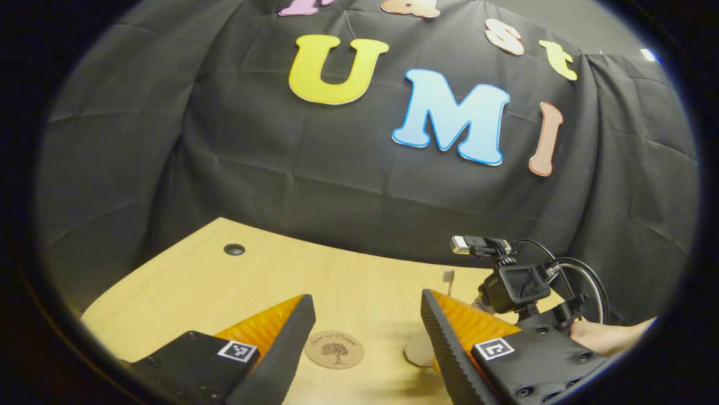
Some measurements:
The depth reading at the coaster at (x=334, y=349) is 31.1 cm.
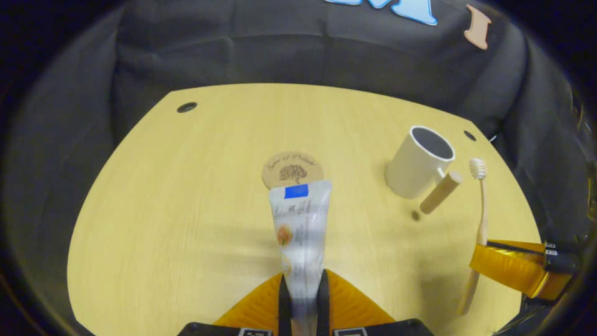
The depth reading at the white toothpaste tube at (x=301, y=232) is 10.7 cm.
